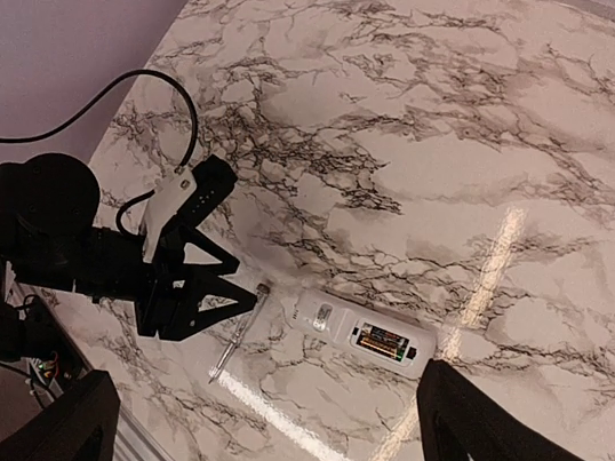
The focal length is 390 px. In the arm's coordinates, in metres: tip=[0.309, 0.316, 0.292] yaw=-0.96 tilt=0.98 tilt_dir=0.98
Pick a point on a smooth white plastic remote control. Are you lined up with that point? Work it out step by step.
Smooth white plastic remote control: at (398, 346)
Going straight down, the gripper lands at: (411, 360)
Error right in the picture ≈ -0.010 m
Error up in the picture ≈ 0.015 m
Picture right, in the arm's axes = (cos(yaw), sin(yaw)) = (cos(-0.96), sin(-0.96)) = (0.574, -0.819)
Picture up, in the arm's axes = (-sin(yaw), cos(yaw)) = (0.819, 0.574)
Move = error right · picture right + error up · picture up = -0.010 · (0.574, -0.819) + 0.015 · (0.819, 0.574) = (0.007, 0.017) m
Goal = tip + move = (0.309, 0.316) + (0.007, 0.017) = (0.316, 0.333) m
Length of the move = √(0.007² + 0.017²) = 0.018 m
Lined up (within 0.02 m)? 0.018 < 0.02, so yes
